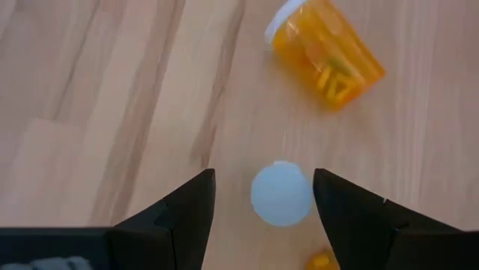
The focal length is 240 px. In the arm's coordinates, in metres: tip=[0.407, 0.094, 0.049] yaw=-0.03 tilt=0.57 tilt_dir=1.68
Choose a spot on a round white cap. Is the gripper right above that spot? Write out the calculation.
Round white cap: at (281, 193)
Where the gripper would land: (263, 177)
Offset right in the picture ≈ 0.008 m
Offset up in the picture ≈ -0.007 m
Picture right, in the arm's axes = (cos(yaw), sin(yaw)) = (cos(-0.03), sin(-0.03)) = (1.000, -0.030)
Picture up, in the arm's axes = (-sin(yaw), cos(yaw)) = (0.030, 1.000)
Move = offset right · picture right + offset up · picture up = 0.008 · (1.000, -0.030) + (-0.007) · (0.030, 1.000) = (0.008, -0.007) m
New position = tip + move = (0.407, 0.094) + (0.008, -0.007) = (0.415, 0.087) m
Distance to move = √(0.008² + (-0.007)²) = 0.011 m
Lined up (within 0.02 m)? 0.011 < 0.02, so yes
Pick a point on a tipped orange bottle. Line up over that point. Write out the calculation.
Tipped orange bottle: at (327, 49)
Where the gripper would land: (263, 177)
Offset right in the picture ≈ 0.039 m
Offset up in the picture ≈ 0.074 m
Picture right, in the arm's axes = (cos(yaw), sin(yaw)) = (cos(-0.03), sin(-0.03)) = (1.000, -0.030)
Picture up, in the arm's axes = (-sin(yaw), cos(yaw)) = (0.030, 1.000)
Move = offset right · picture right + offset up · picture up = 0.039 · (1.000, -0.030) + 0.074 · (0.030, 1.000) = (0.041, 0.073) m
New position = tip + move = (0.407, 0.094) + (0.041, 0.073) = (0.448, 0.167) m
Distance to move = √(0.041² + 0.073²) = 0.084 m
Lined up before moving (within 0.02 m)? 0.084 ≥ 0.02, so no
